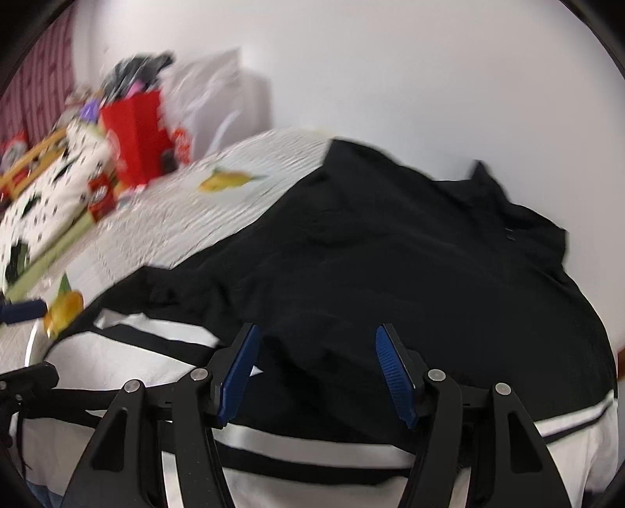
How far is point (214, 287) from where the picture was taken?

16.7cm

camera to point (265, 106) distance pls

37.2cm

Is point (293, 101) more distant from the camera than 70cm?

No

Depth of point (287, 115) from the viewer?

37.0cm

